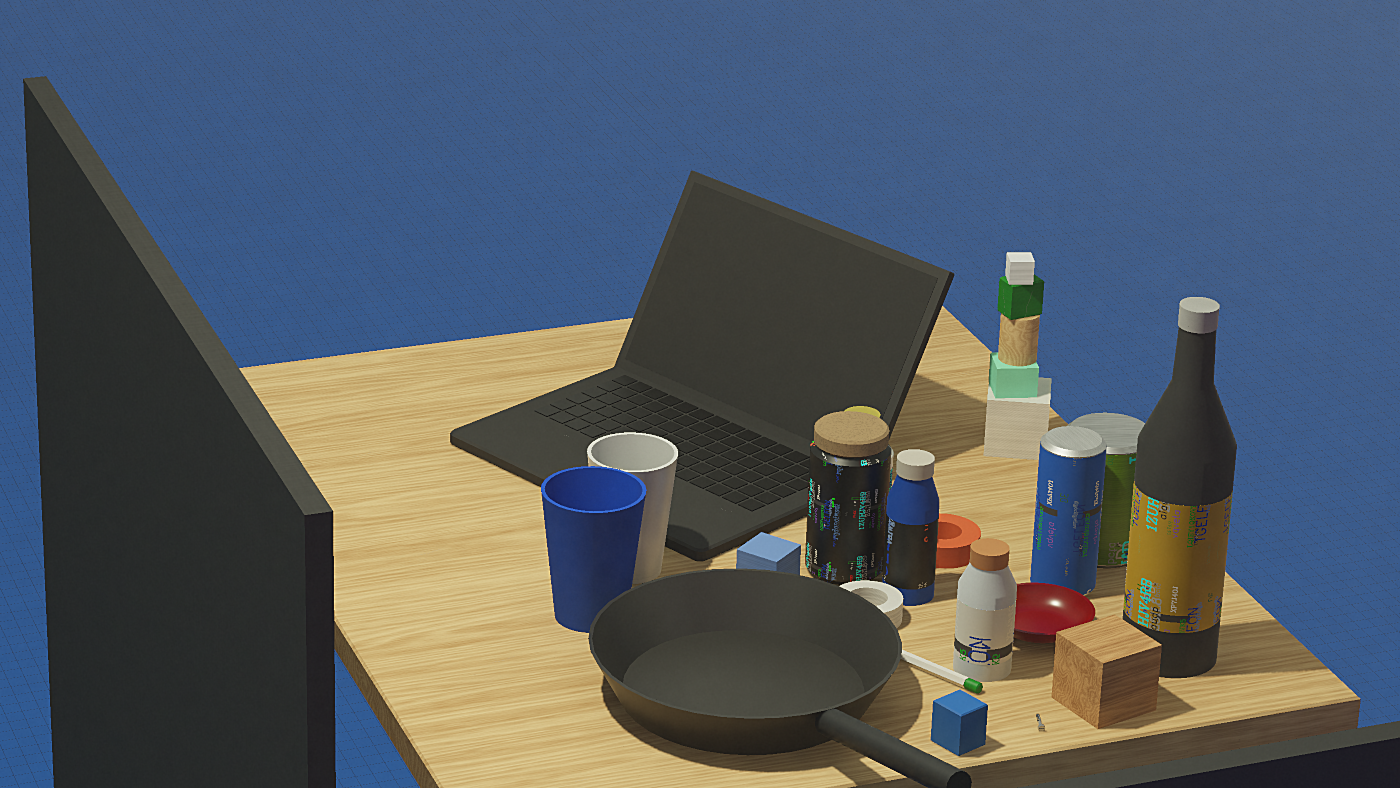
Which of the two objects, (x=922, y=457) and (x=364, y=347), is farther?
(x=364, y=347)

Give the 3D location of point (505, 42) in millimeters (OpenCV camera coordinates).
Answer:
(-321, -581, 6667)

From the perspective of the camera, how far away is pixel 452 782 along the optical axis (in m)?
2.963

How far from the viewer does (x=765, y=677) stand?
311.3cm

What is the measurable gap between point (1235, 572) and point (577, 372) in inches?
63.29

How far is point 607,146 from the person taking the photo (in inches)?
246.29

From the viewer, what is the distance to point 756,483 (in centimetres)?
340.0

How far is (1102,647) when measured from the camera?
3.062m

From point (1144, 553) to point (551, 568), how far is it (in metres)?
0.464

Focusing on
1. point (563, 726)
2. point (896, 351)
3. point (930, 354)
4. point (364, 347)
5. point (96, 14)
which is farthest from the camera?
point (96, 14)

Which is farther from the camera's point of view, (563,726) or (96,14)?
(96,14)

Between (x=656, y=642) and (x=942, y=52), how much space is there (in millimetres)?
3639

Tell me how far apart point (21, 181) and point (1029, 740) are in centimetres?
331.6

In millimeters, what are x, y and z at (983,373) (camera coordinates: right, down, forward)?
(256, -19, 3648)

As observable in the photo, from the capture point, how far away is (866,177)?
6171mm

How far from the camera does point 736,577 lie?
3.185m

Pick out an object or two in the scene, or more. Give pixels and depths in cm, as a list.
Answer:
- laptop (737, 363): 352.7 cm
- cube (1017, 424): 347.6 cm

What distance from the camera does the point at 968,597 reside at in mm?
3101
